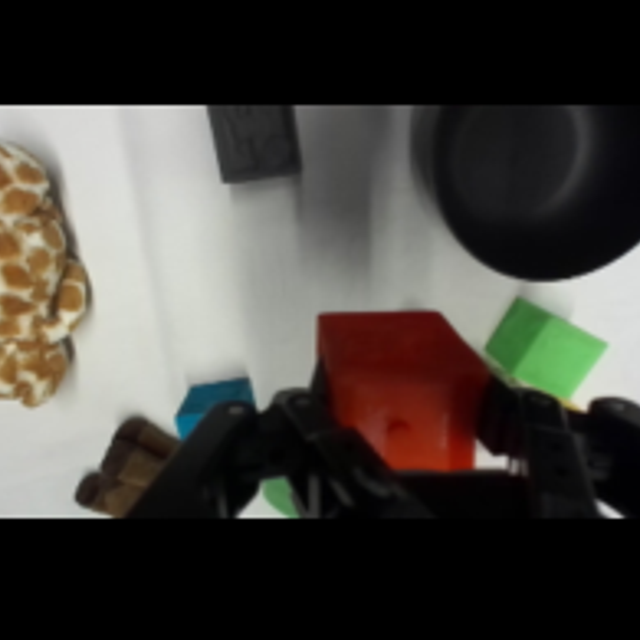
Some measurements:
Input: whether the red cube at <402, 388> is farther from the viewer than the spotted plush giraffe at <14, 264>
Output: No
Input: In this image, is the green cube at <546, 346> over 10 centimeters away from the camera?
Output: Yes
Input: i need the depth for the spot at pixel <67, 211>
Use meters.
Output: 0.314 meters
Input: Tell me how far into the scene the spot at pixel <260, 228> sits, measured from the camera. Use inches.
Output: 12.7 inches
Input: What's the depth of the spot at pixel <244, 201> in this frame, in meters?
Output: 0.315 meters
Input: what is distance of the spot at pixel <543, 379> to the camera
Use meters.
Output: 0.315 meters
